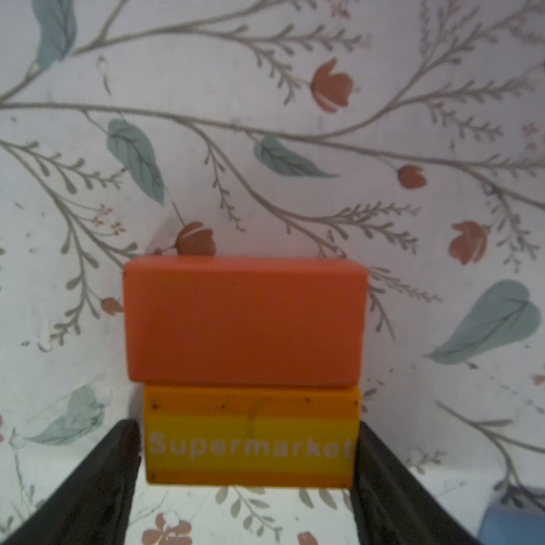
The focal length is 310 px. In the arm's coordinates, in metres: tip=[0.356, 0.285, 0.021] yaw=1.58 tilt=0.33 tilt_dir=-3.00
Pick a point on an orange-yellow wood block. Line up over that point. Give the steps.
Orange-yellow wood block: at (221, 436)
Where the gripper would land: (238, 440)
Error right in the picture: about -0.004 m
Error up in the picture: about 0.010 m
Picture right, in the arm's axes = (cos(yaw), sin(yaw)) = (cos(1.58), sin(1.58)) = (-0.009, 1.000)
Picture up, in the arm's axes = (-sin(yaw), cos(yaw)) = (-1.000, -0.009)
Move = error right * picture right + error up * picture up = -0.004 * (-0.009, 1.000) + 0.010 * (-1.000, -0.009) = (-0.010, -0.004) m
New position = tip + move = (0.356, 0.285) + (-0.010, -0.004) = (0.346, 0.281) m
Length of the move = sqrt((-0.010)^2 + (-0.004)^2) = 0.011 m
Lined up already (within 0.02 m)? 0.011 < 0.02, so yes
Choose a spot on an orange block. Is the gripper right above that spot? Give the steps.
Orange block: at (227, 320)
Where the gripper would land: (238, 440)
Error right in the picture: about -0.003 m
Error up in the picture: about 0.041 m
Picture right, in the arm's axes = (cos(yaw), sin(yaw)) = (cos(1.58), sin(1.58)) = (-0.009, 1.000)
Picture up, in the arm's axes = (-sin(yaw), cos(yaw)) = (-1.000, -0.009)
Move = error right * picture right + error up * picture up = -0.003 * (-0.009, 1.000) + 0.041 * (-1.000, -0.009) = (-0.041, -0.003) m
New position = tip + move = (0.356, 0.285) + (-0.041, -0.003) = (0.315, 0.282) m
Length of the move = sqrt((-0.041)^2 + (-0.003)^2) = 0.041 m
Lined up (within 0.02 m)? 0.041 >= 0.02, so no
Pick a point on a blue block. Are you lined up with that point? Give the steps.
Blue block: at (506, 527)
Where the gripper would land: (238, 440)
Error right in the picture: about 0.085 m
Error up in the picture: about -0.027 m
Picture right, in the arm's axes = (cos(yaw), sin(yaw)) = (cos(1.58), sin(1.58)) = (-0.009, 1.000)
Picture up, in the arm's axes = (-sin(yaw), cos(yaw)) = (-1.000, -0.009)
Move = error right * picture right + error up * picture up = 0.085 * (-0.009, 1.000) + (-0.027) * (-1.000, -0.009) = (0.026, 0.085) m
New position = tip + move = (0.356, 0.285) + (0.026, 0.085) = (0.382, 0.370) m
Length of the move = sqrt(0.026^2 + 0.085^2) = 0.089 m
Lined up (within 0.02 m)? 0.089 >= 0.02, so no
